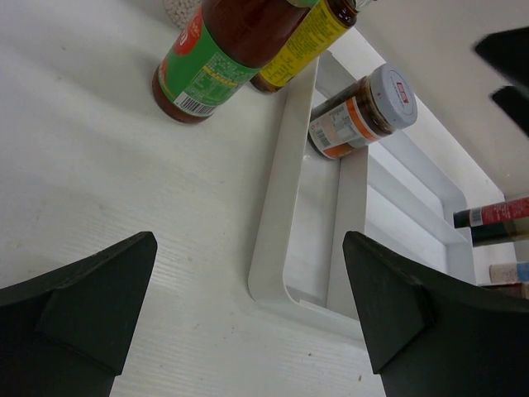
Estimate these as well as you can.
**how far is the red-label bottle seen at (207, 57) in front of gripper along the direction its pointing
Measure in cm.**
The red-label bottle seen at (207, 57) is 11.0 cm ahead.

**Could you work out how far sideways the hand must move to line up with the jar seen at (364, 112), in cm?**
10.1 cm to the right, approximately.

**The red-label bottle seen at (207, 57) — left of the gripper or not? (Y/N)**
Y

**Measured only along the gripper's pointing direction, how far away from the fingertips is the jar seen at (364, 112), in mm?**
About 168 mm, forward only.

